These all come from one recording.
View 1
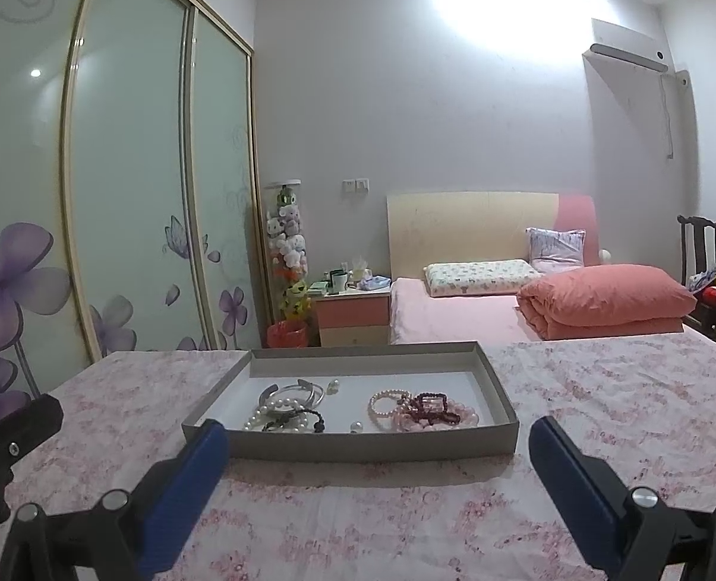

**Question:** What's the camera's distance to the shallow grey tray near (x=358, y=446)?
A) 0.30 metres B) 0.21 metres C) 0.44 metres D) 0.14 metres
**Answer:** A) 0.30 metres

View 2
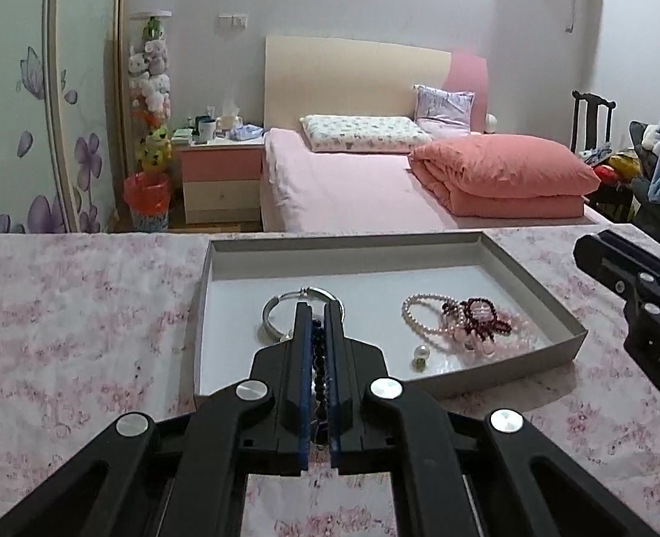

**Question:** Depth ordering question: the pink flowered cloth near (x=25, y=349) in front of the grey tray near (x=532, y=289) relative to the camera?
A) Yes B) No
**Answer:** A) Yes

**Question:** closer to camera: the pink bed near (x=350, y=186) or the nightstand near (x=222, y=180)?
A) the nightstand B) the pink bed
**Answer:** B) the pink bed

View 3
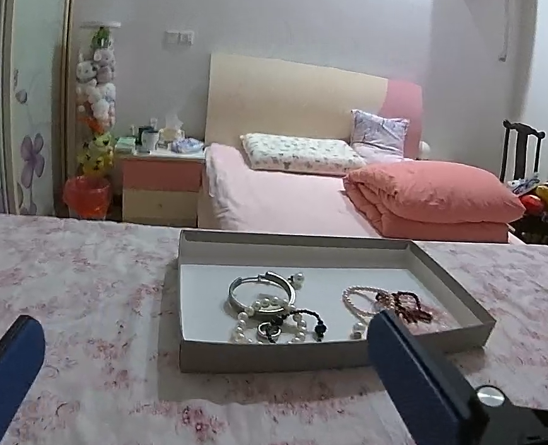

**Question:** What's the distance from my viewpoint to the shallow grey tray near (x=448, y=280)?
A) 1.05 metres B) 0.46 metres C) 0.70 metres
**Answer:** B) 0.46 metres

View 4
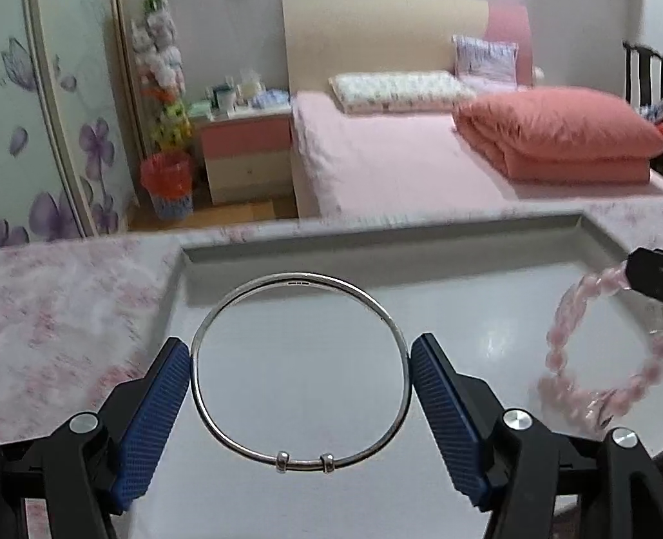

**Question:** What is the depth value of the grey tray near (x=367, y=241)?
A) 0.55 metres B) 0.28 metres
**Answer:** B) 0.28 metres

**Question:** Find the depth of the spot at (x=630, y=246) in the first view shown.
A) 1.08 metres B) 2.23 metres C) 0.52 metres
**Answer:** B) 2.23 metres

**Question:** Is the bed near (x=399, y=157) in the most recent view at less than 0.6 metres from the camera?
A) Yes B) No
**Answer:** B) No

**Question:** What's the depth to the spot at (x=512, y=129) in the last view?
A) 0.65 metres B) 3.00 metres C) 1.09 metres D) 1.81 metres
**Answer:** C) 1.09 metres

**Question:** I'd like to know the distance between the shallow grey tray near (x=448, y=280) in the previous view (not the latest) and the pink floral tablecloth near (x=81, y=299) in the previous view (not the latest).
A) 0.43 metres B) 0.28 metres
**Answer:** A) 0.43 metres

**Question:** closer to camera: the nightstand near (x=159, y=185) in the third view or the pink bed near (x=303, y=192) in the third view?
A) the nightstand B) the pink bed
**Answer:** B) the pink bed

